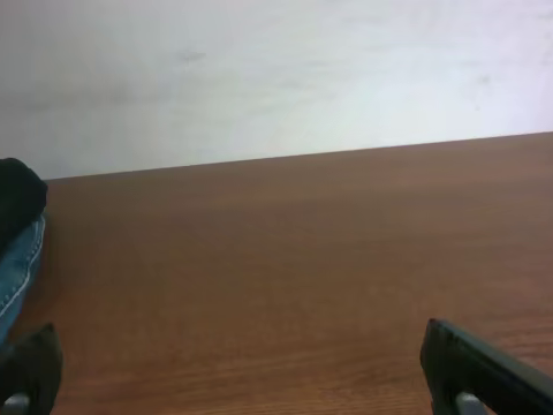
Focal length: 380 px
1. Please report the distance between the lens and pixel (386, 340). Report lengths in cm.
30.3
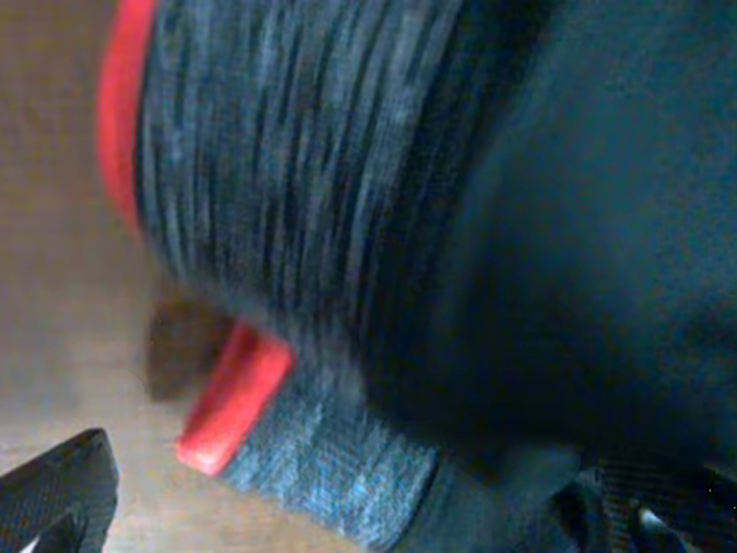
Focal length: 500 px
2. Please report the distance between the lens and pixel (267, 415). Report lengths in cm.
10.0
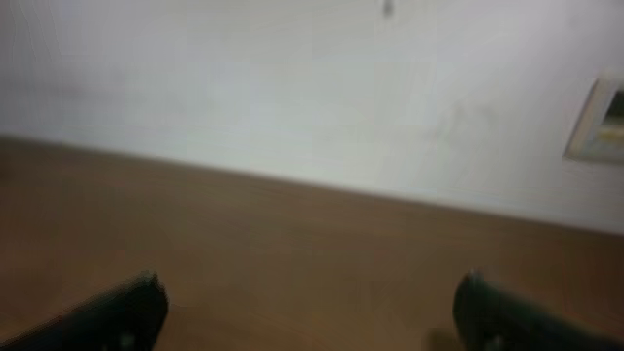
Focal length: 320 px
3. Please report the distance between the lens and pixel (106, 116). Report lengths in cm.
69.2
